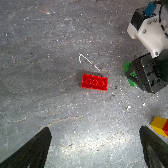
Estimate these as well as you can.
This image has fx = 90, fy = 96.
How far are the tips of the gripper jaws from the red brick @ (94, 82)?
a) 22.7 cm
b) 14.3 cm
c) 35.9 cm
b
